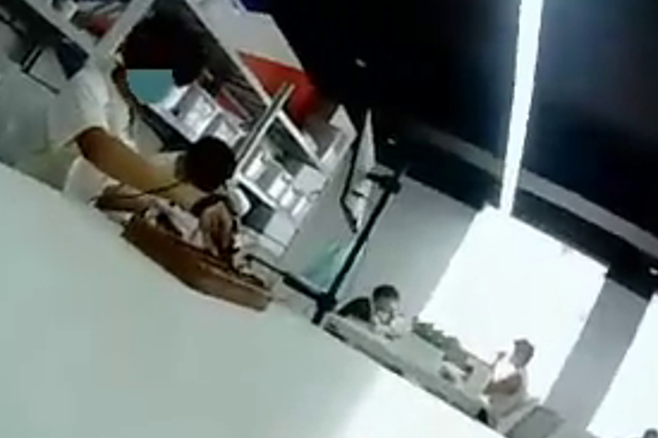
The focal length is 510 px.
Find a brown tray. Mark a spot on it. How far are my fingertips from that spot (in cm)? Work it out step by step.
Where the fingertips would meet: pixel (299, 428), depth ≈ 12.4 cm
Brown tray: pixel (197, 269), depth ≈ 98.7 cm
Ahead = object depth - fingertip depth = 98.7 - 12.4 = 86.3 cm
Right of the fingertips ≈ -22.1 cm
Down from the fingertips ≈ 1.9 cm
Distance = sqrt(ahead^2 + right^2 + down^2) = sqrt(86.3^2 + (-22.1)^2 + 1.9^2) = 89.1 cm
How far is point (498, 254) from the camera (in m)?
5.582
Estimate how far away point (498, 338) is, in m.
5.320
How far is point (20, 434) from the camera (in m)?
0.205
